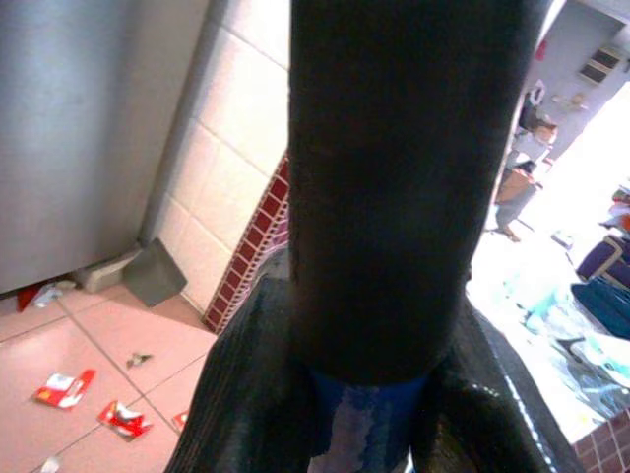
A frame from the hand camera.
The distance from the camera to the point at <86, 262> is 100.8 cm.
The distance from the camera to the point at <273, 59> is 90.3 cm.
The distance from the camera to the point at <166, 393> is 94.5 cm.
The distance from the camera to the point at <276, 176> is 95.1 cm.
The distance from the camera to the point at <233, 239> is 106.1 cm.
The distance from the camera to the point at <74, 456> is 77.6 cm.
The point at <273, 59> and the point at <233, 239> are 45.5 cm apart.
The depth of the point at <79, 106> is 76.0 cm.
